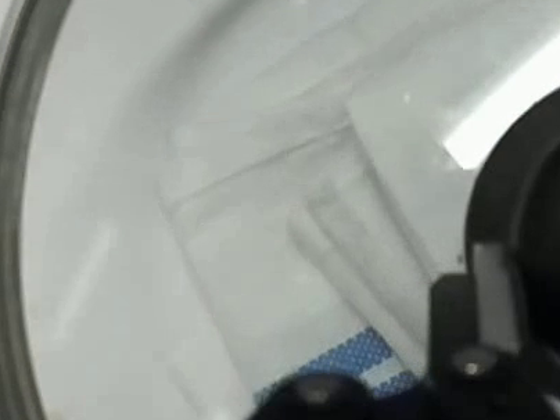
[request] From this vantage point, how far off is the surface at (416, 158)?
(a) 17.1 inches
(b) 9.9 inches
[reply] b
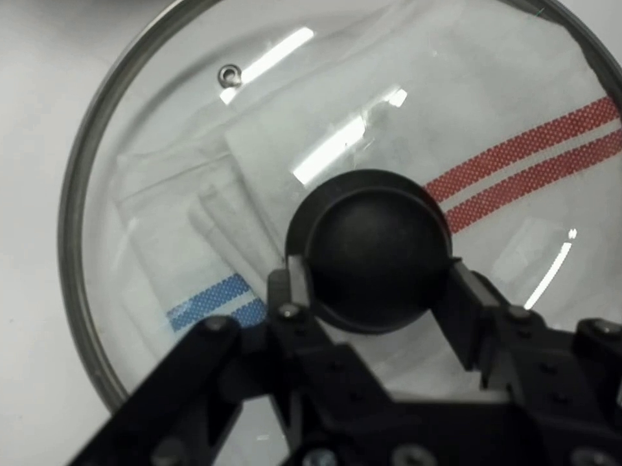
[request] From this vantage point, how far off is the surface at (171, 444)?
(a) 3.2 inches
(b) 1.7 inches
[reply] a
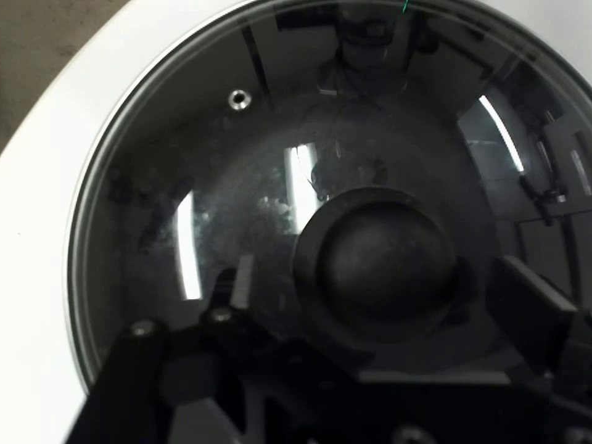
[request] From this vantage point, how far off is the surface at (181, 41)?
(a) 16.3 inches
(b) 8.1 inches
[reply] b
